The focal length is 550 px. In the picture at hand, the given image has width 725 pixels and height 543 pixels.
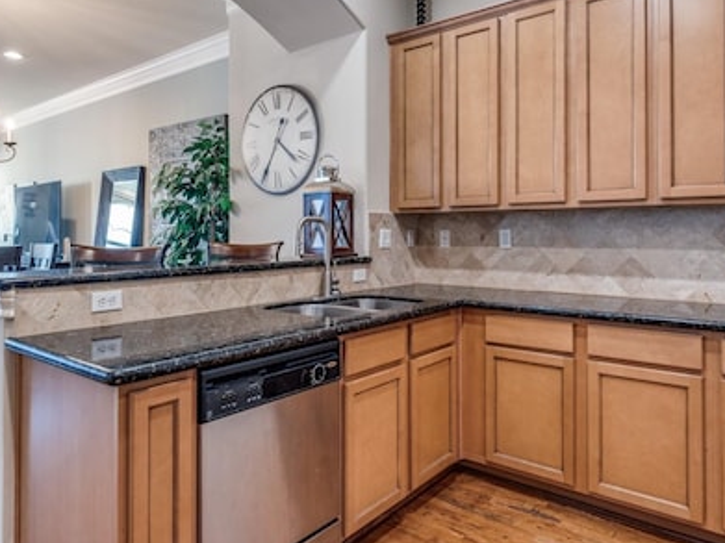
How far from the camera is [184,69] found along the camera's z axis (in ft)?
16.4

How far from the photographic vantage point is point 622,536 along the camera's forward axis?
8.00 feet

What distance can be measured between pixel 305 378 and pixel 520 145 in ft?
5.79

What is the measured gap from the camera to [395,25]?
3.34 m

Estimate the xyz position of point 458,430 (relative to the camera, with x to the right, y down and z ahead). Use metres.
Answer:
(0.48, 0.80, 2.88)

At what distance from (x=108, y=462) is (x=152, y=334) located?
0.48 metres

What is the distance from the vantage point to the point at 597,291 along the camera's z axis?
119 inches

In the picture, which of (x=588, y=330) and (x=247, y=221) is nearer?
(x=588, y=330)

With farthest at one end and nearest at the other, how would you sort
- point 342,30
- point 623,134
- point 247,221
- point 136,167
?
point 136,167
point 247,221
point 342,30
point 623,134

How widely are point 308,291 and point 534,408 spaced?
1206 mm

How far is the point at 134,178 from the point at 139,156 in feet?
0.83

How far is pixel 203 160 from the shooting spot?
4164 mm

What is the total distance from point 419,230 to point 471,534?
5.95 feet

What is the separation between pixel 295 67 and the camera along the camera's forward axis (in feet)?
11.3

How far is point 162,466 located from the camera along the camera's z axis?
1459mm

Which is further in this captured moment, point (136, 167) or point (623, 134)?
point (136, 167)

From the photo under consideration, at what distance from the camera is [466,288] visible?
3.35m

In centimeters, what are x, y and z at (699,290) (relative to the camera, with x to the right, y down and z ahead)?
(162, 8, 275)

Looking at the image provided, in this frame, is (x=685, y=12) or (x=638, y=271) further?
(x=638, y=271)

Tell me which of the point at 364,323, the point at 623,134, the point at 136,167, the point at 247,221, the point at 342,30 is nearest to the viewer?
the point at 364,323

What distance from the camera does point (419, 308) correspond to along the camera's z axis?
2.50m

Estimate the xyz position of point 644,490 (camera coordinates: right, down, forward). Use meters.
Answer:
(1.16, 0.90, 2.42)

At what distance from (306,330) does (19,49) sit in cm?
477
